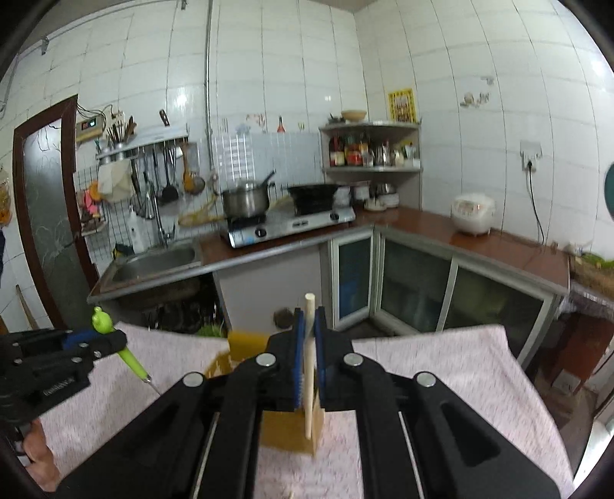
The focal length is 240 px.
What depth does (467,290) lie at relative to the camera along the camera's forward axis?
913 mm

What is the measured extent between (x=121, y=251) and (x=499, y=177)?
2.297 metres

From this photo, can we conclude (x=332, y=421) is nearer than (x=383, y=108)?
Yes

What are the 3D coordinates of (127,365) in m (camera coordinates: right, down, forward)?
(-0.423, 0.267, 0.382)

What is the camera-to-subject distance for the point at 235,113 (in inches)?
50.78

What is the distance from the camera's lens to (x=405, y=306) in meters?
1.333

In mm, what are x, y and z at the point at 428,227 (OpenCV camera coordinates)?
(695, -144, 1229)

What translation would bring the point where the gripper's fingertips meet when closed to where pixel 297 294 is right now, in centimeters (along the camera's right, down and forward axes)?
(-5.8, 20.0, 116.0)

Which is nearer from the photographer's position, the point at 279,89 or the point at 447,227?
the point at 447,227

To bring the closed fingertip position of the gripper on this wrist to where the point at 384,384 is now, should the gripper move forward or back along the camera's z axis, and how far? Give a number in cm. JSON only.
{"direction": "back", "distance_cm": 6.9}

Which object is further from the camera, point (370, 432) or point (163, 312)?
point (163, 312)

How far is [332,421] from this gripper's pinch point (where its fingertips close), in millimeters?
293

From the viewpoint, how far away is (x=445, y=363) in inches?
14.77

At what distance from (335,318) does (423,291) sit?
0.555m

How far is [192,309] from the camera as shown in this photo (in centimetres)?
134.6

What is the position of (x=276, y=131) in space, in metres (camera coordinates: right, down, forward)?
(-0.219, -0.836, 1.479)

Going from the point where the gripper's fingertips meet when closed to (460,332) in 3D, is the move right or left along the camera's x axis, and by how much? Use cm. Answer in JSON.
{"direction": "right", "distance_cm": 35.5}

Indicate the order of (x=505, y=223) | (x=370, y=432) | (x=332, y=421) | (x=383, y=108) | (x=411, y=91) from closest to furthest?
1. (x=370, y=432)
2. (x=332, y=421)
3. (x=505, y=223)
4. (x=411, y=91)
5. (x=383, y=108)

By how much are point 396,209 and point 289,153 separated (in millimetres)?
901

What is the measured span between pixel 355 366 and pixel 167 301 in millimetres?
1103

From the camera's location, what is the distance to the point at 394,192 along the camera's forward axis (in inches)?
68.94

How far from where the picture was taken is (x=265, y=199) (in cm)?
117.9

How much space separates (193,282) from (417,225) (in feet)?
4.051

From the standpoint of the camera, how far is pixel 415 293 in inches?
48.72

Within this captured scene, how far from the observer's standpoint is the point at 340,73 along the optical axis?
1567 millimetres

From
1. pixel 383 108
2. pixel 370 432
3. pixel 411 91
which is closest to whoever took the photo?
pixel 370 432

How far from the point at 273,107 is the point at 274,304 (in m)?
1.295
